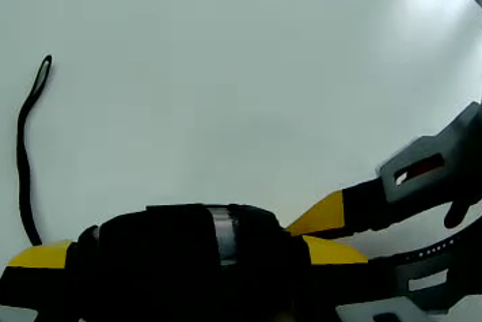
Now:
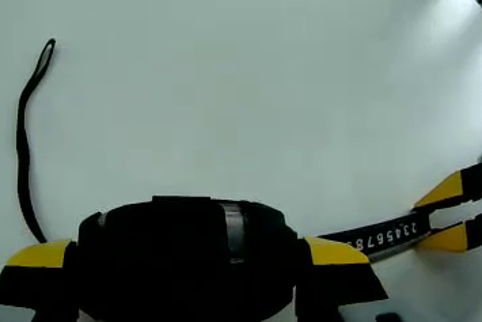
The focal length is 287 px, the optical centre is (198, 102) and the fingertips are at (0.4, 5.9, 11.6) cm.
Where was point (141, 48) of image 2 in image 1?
[139, 61]
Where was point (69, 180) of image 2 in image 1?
[71, 194]
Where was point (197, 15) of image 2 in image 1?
[193, 26]
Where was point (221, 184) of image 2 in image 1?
[218, 191]
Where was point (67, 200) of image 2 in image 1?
[69, 214]
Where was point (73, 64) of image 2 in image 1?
[70, 79]
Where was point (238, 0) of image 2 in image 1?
[234, 9]
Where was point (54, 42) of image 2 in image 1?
[51, 59]
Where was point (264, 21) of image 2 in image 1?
[261, 28]
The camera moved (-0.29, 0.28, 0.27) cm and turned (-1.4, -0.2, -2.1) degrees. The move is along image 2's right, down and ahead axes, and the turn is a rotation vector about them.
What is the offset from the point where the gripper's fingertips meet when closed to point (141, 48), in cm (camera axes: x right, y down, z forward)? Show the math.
Match in image 1: (139, 61)
Lens distortion: small
With the camera's turn undone = (139, 61) rotated by (1.4, 0.2, 2.1) degrees = (141, 52)
Parallax in y = 52 − 48 = 4 px, too small to triangulate
Depth by eye ≈ 23.7 cm
Right of the camera ≈ -4.8 cm
Down from the camera ≈ -4.6 cm
From the fingertips = (right, down, depth) − fingertips = (-4.8, -4.6, 23.7) − (0.4, 5.9, 11.6) = (-5.2, -10.5, 12.1) cm
Would the fingertips close on that exact spot? no
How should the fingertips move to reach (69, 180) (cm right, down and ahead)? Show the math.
Match in image 1: (71, 194)
Lens distortion: too large to triangulate
Depth by eye ≈ 16.3 cm
Right of the camera ≈ -8.1 cm
Down from the camera ≈ 4.8 cm
From the fingertips = (right, down, depth) − fingertips = (-8.1, 4.8, 16.3) − (0.4, 5.9, 11.6) = (-8.5, -1.1, 4.7) cm
Would the fingertips close on that exact spot? no
